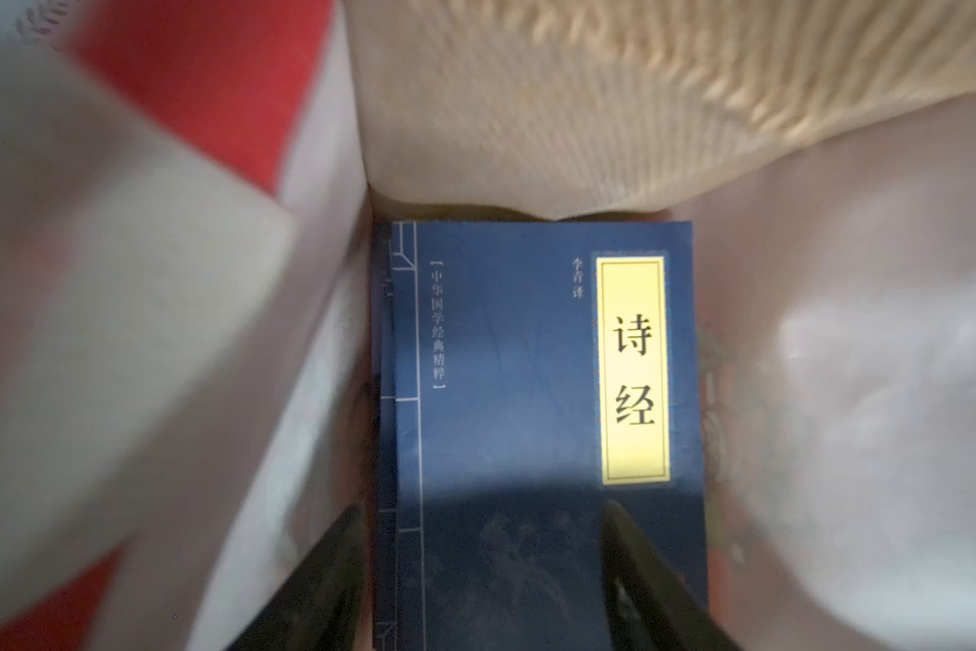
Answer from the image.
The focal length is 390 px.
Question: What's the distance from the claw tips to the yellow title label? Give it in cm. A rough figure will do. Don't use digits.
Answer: Nine centimetres.

